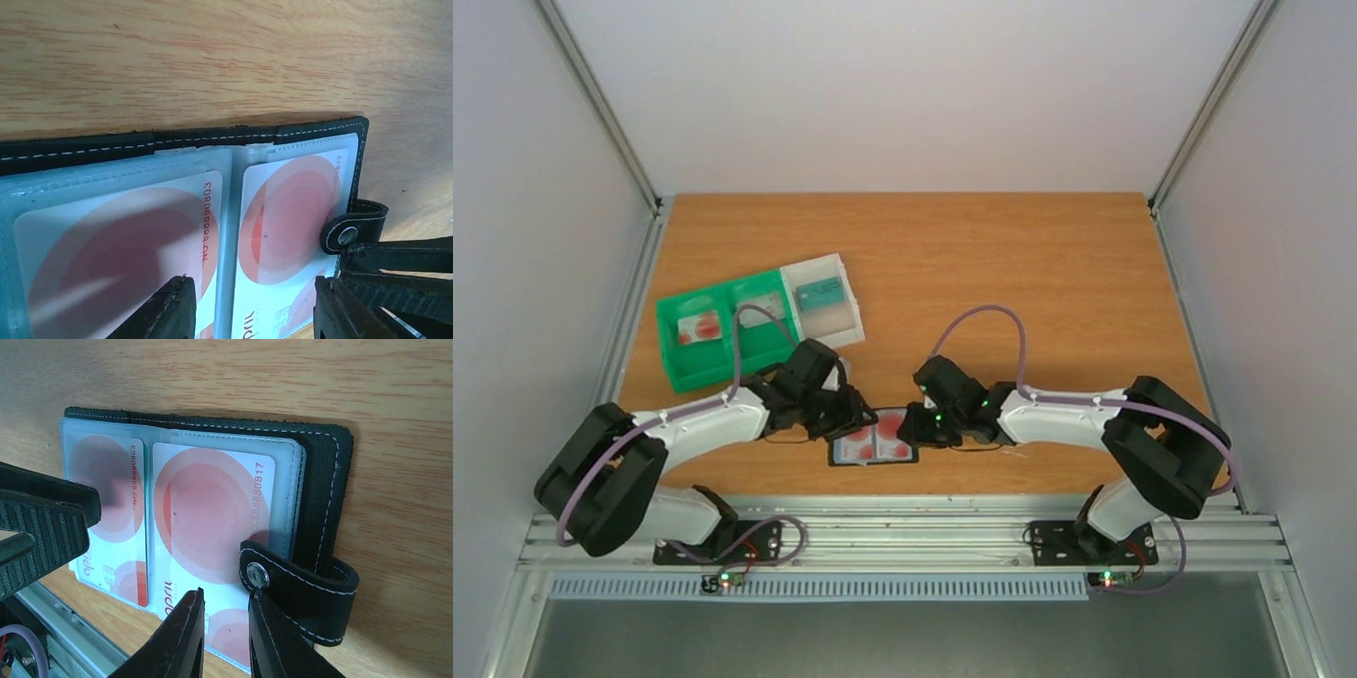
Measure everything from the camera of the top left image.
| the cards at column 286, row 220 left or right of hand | Right. |
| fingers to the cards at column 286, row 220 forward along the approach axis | 0.037 m. |
